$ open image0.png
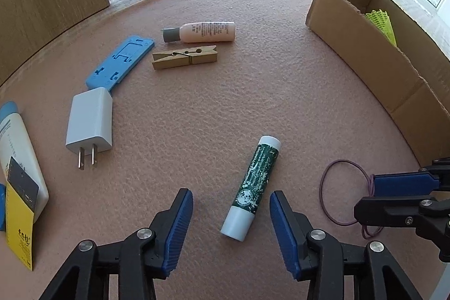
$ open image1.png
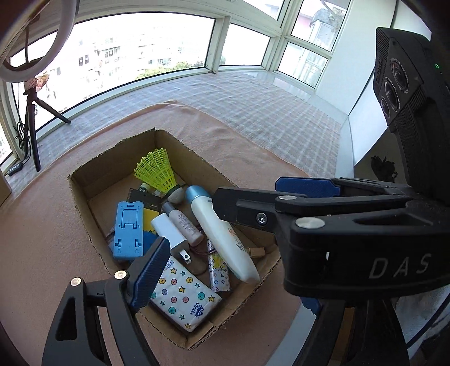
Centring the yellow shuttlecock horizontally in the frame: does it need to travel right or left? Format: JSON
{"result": "right"}

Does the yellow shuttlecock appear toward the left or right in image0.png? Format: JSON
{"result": "right"}

